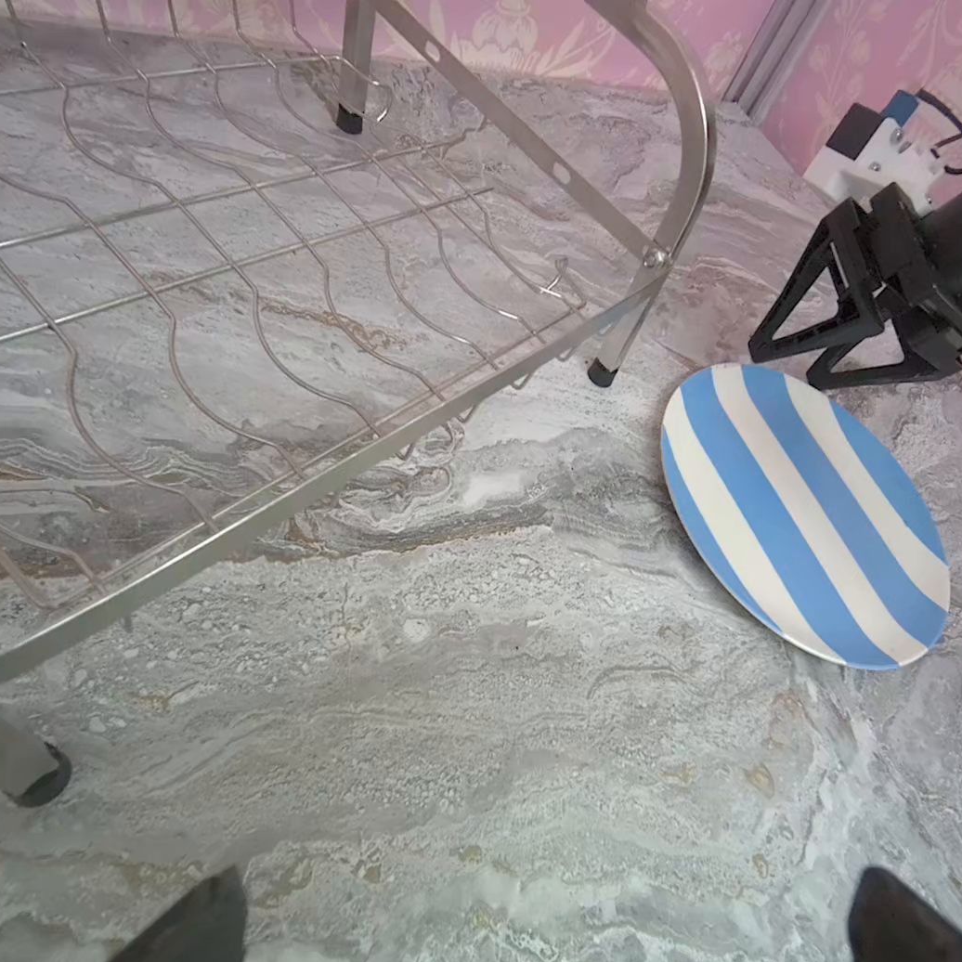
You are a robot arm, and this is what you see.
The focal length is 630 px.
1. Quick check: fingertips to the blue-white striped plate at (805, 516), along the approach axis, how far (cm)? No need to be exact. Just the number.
29
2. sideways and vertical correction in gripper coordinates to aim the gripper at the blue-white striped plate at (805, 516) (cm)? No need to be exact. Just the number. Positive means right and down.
[16, 7]
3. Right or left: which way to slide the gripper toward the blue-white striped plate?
right
